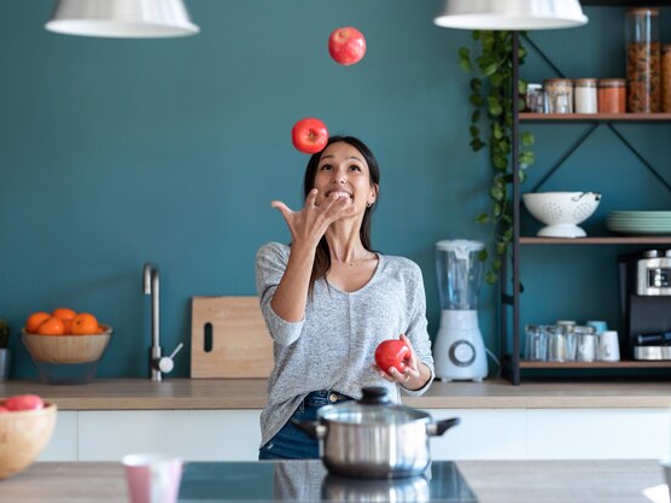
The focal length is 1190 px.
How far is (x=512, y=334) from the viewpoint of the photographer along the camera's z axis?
173 inches

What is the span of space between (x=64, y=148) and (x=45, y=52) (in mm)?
355

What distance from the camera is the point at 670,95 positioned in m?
4.19

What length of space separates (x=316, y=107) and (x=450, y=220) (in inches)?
25.2

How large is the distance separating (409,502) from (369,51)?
8.57 feet

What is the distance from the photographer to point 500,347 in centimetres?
436

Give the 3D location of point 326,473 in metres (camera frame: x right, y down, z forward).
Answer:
(-0.02, 0.42, 2.22)

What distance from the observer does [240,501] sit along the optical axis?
2038mm

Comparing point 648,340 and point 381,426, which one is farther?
point 648,340

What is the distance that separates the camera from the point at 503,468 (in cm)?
237

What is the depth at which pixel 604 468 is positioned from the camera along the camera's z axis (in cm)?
237

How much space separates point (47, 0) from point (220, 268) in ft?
3.79

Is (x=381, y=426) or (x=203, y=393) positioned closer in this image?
(x=381, y=426)

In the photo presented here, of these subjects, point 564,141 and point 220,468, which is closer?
point 220,468

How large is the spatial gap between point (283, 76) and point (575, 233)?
119 centimetres

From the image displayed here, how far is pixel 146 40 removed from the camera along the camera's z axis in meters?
4.33

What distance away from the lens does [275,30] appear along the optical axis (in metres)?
4.33

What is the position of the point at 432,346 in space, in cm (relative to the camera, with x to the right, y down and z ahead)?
(35, 34, 427)

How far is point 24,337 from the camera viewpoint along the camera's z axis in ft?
13.3

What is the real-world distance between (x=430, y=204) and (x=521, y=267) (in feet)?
1.36

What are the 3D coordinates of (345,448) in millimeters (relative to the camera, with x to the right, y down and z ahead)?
(18, 343, 2074)
